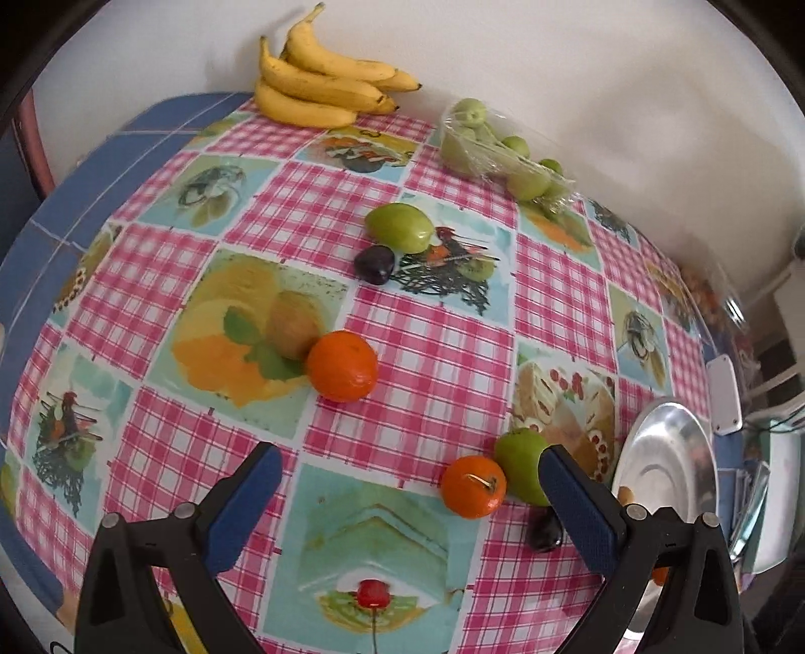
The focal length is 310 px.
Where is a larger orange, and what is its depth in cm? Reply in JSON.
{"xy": [342, 365], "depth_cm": 16.0}
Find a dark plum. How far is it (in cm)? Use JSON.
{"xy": [544, 535], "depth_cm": 15.7}
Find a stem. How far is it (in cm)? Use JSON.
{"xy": [491, 484], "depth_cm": 15.3}
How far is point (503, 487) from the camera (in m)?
0.16
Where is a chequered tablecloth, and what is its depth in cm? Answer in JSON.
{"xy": [443, 362], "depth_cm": 21.1}
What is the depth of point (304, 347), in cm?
17.5
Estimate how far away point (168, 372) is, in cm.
16.0
